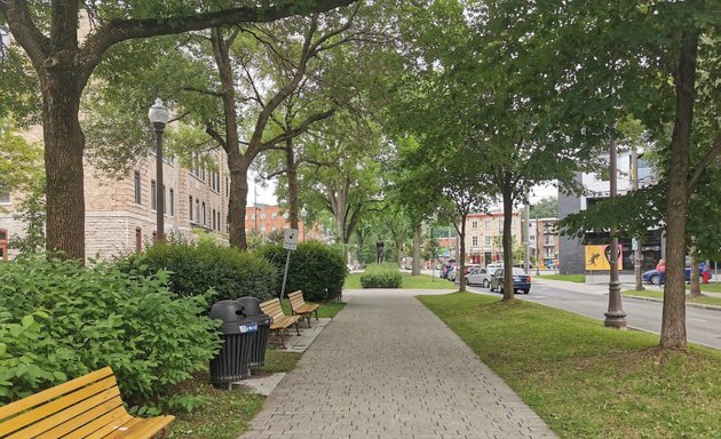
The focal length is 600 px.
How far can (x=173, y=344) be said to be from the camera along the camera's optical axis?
215 inches

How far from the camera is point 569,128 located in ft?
24.7

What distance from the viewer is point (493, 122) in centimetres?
970

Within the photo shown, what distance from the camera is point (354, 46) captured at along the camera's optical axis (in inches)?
732

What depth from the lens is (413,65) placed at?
15.5 metres

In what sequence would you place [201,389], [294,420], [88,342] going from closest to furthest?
[88,342]
[294,420]
[201,389]

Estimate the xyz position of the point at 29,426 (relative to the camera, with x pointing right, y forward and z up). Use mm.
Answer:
(-1753, 3178, -1099)

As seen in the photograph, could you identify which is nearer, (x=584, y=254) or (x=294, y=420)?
(x=294, y=420)

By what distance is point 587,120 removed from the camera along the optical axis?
299 inches

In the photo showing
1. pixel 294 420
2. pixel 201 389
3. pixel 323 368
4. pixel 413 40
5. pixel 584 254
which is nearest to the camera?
pixel 294 420

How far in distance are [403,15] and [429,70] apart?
281cm

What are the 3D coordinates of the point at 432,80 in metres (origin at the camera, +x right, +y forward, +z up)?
(1.69, 14.23, 3.29)

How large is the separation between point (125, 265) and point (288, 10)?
419 cm

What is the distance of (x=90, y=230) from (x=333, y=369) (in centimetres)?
2377

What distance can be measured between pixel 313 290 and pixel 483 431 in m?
16.8

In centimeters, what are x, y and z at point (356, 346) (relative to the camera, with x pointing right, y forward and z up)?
(-8, 1134, -241)

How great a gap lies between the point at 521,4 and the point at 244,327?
514 cm

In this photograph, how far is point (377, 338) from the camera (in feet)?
41.3

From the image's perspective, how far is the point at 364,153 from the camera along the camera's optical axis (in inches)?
908

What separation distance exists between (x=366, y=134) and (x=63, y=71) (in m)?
12.8

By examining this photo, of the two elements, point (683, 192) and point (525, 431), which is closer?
point (525, 431)

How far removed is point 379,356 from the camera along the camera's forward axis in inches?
401
